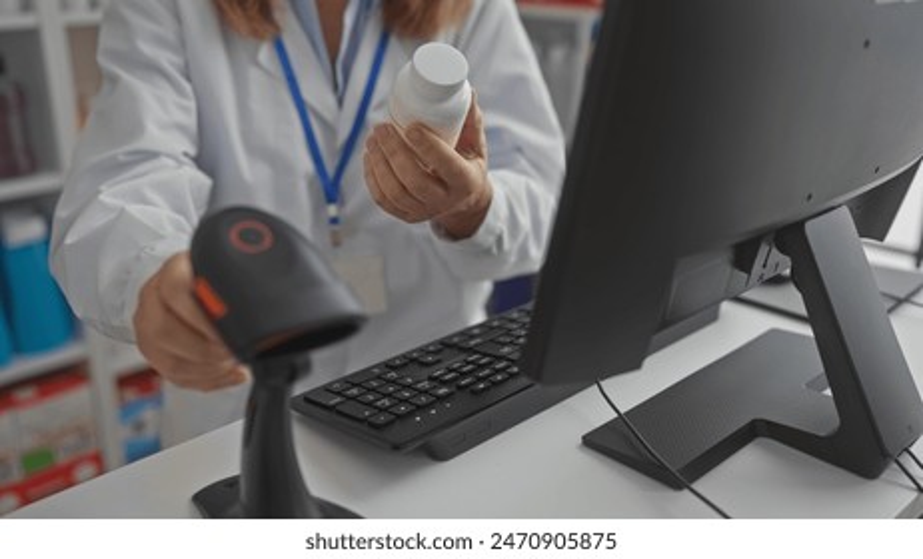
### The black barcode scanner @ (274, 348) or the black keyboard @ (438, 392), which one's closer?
The black barcode scanner is nearer.

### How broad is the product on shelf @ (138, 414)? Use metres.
0.08 m, roughly.

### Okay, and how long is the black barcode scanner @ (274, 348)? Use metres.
It measures roughly 0.20 m.

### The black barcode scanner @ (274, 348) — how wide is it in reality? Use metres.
My estimate is 0.08 m.

